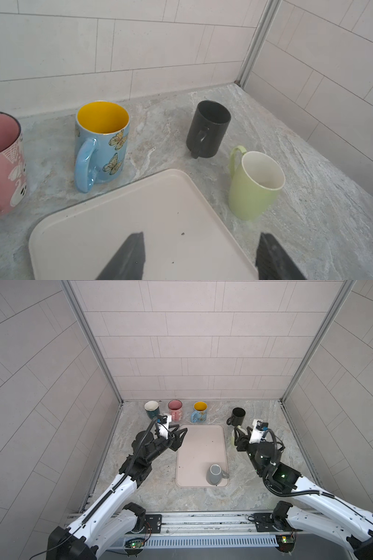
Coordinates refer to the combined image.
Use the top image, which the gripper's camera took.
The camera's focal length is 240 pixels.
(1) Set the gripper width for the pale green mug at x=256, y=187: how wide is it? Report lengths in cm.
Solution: Approx. 9.3 cm
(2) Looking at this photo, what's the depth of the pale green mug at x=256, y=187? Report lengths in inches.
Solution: Approx. 16.0 in
